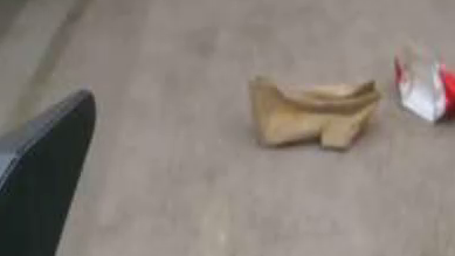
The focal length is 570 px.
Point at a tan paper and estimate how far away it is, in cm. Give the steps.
Location: (311, 110)
Opposite edges: (252, 112), (372, 116)
Apparent span = √((372 − 252)² + (116 − 112)²) = 120 px
Real span ≈ 17.1 cm
Distance = focal length × real span ÷ apparent span = 570 × 17.1 ÷ 120 = 81.2 cm
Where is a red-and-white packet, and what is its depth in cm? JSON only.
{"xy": [438, 92], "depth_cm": 81.6}
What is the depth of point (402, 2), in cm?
114.8
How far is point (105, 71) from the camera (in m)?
1.042
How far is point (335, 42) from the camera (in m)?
1.043
